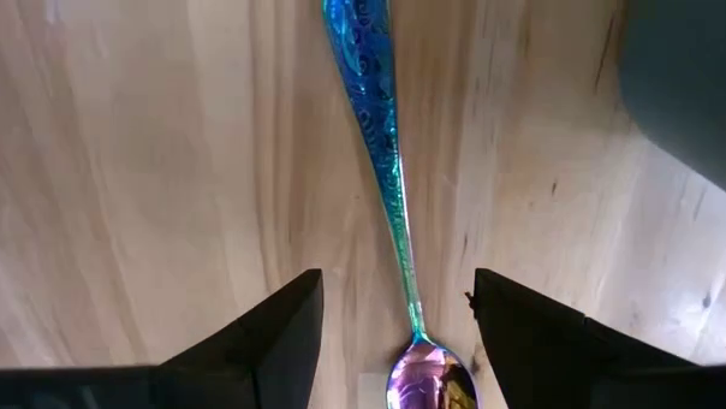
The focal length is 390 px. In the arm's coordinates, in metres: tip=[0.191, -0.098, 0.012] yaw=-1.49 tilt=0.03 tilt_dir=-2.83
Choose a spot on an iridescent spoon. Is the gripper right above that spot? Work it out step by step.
Iridescent spoon: at (390, 194)
Going straight down, the gripper lands at: (398, 248)
Offset right in the image: about -0.004 m
Offset up in the image: about 0.018 m
Image right, in the arm's axes = (cos(yaw), sin(yaw)) = (cos(-1.49), sin(-1.49)) = (0.081, -0.997)
Image up, in the arm's axes = (-sin(yaw), cos(yaw)) = (0.997, 0.081)
Move = offset right * image right + offset up * image up = -0.004 * (0.081, -0.997) + 0.018 * (0.997, 0.081) = (0.018, 0.005) m
New position = tip + move = (0.191, -0.098) + (0.018, 0.005) = (0.209, -0.093) m
Distance to move = sqrt(0.018^2 + 0.005^2) = 0.019 m
Lined up (within 0.02 m)? 0.019 < 0.02, so yes
